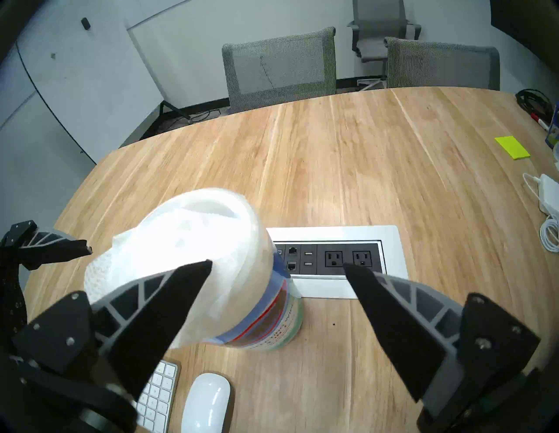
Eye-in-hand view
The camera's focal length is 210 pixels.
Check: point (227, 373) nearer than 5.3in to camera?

nope

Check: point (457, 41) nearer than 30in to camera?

nope

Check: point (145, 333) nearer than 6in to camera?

yep

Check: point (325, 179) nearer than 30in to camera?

yep

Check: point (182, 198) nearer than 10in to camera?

yep

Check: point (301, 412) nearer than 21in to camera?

yep

